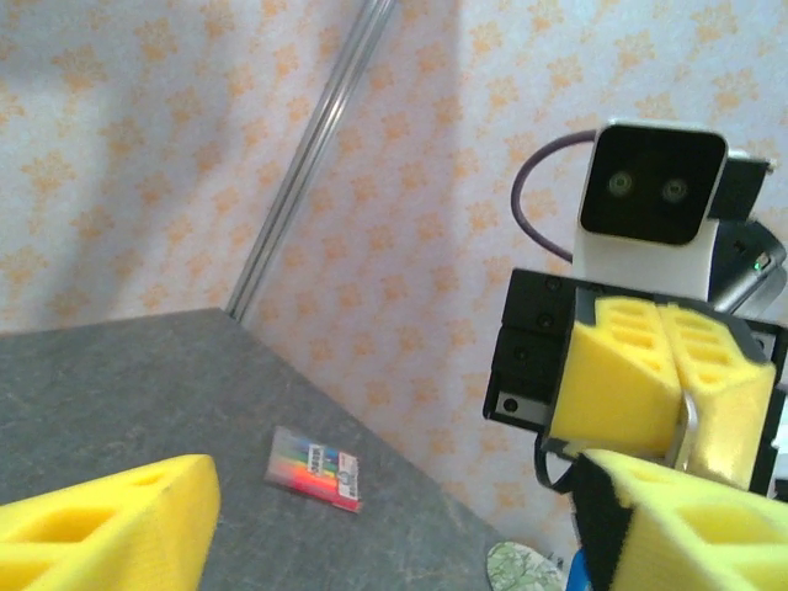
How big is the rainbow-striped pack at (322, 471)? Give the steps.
Real size ≈ 12.6 cm
Edges: (271, 452), (357, 485)
Apparent size = √((357 − 271)² + (485 − 452)²) = 92 px
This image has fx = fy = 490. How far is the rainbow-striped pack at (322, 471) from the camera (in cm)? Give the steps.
Depth = focal length × real size / apparent size = 490 × 12.6 / 92 = 67.1 cm
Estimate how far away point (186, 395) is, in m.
0.680
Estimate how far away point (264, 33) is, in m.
0.693
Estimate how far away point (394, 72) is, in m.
0.840
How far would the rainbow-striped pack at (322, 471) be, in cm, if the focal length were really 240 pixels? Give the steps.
Depth = focal length × real size / apparent size = 240 × 12.6 / 92 = 32.9 cm
